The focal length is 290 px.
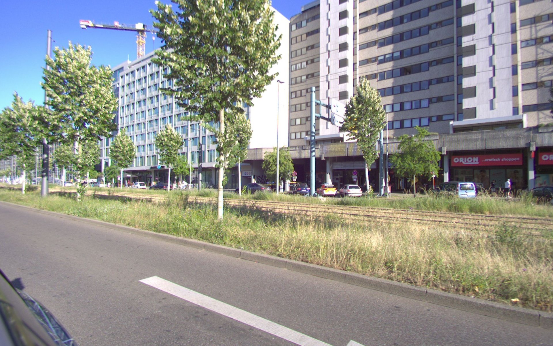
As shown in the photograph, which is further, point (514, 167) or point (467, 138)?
point (514, 167)

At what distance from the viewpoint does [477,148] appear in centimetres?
2923

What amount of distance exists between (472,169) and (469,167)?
0.86 m

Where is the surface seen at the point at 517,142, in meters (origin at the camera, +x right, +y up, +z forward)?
(23.33, 2.78, 27.34)

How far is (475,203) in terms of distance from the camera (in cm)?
1294

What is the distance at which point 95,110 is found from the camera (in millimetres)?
13475

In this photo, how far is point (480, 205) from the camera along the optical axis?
41.2ft

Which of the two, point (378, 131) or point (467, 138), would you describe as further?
point (467, 138)

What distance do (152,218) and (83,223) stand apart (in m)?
2.16

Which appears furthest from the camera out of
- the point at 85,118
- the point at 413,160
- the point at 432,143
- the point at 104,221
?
the point at 413,160

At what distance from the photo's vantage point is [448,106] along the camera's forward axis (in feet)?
138

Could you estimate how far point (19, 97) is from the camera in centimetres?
2022

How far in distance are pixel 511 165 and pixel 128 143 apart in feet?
148

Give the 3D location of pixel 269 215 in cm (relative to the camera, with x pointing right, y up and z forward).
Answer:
(-8, -149, 1008)

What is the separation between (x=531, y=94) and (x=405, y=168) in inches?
882

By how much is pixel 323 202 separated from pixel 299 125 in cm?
4239

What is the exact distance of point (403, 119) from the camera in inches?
1807

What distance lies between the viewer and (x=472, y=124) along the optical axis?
3602 cm

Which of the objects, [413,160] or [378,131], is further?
[413,160]

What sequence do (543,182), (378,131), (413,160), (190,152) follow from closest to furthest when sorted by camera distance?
(378,131)
(413,160)
(543,182)
(190,152)

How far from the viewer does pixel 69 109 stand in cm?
1458

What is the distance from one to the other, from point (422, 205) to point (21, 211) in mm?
18888

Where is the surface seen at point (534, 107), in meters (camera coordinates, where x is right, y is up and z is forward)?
(33.30, 7.96, 36.40)
